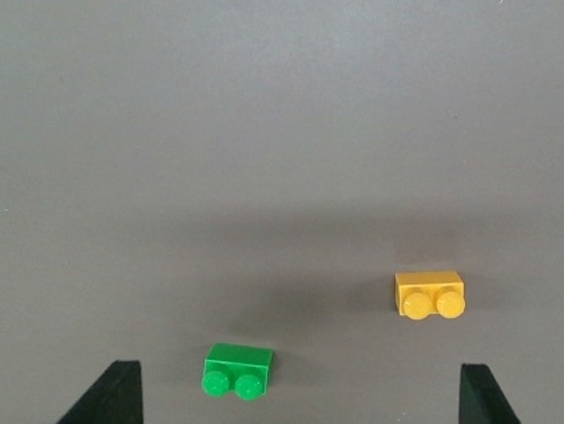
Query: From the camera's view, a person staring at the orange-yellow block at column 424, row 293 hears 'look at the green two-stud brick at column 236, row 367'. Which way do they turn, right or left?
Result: left
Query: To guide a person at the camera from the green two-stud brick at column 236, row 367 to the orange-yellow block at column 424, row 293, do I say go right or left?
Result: right
